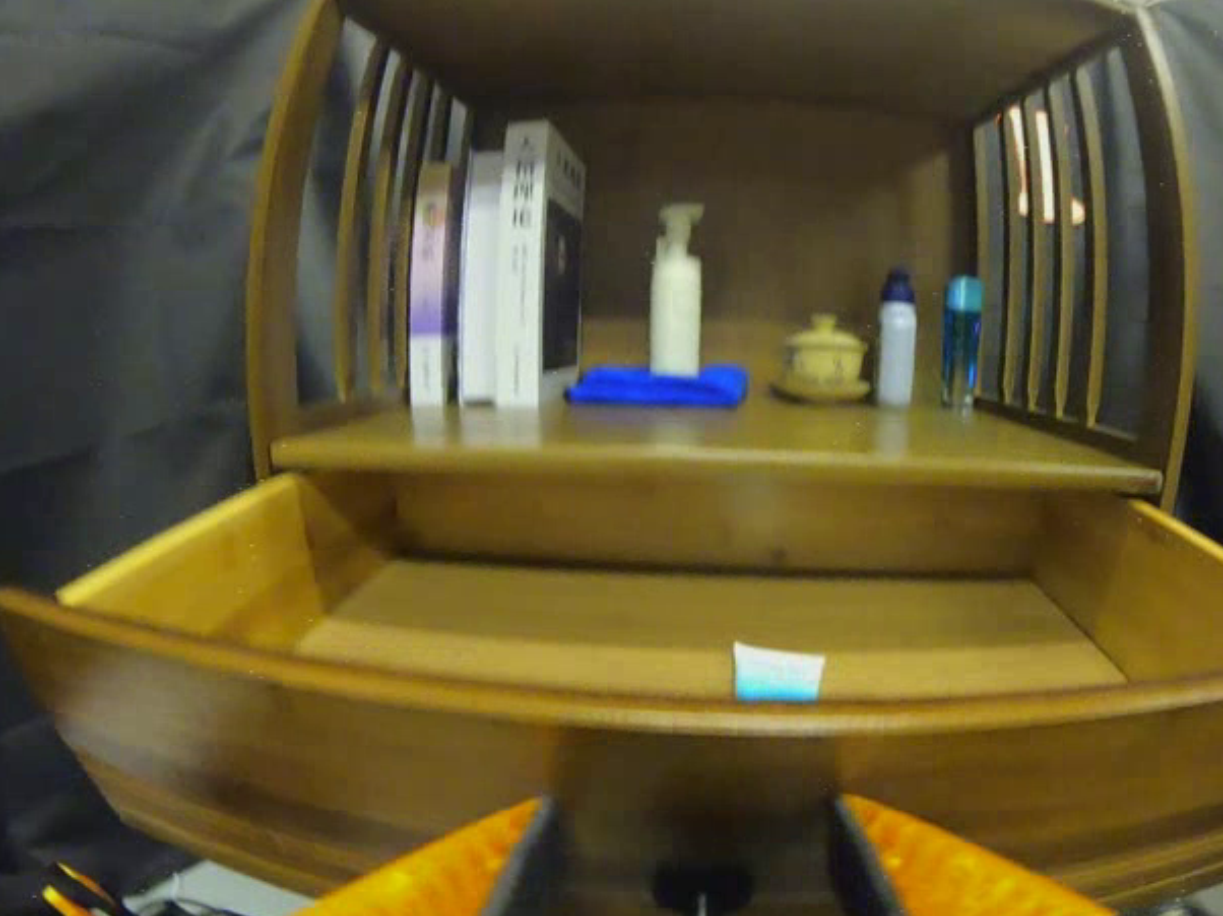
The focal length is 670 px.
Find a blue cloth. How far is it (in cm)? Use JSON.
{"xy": [614, 382], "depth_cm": 52.5}
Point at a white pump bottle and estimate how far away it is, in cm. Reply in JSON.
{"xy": [677, 265], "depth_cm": 52.9}
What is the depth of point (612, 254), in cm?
61.7
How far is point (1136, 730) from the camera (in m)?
0.122
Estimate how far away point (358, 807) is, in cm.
13.8
